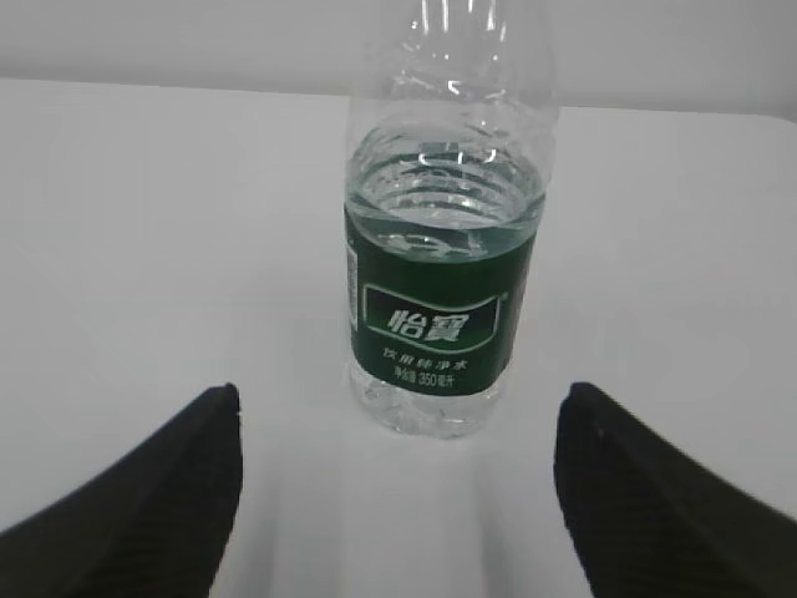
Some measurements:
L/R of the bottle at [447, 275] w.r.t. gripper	right
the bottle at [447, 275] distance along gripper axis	5 centimetres
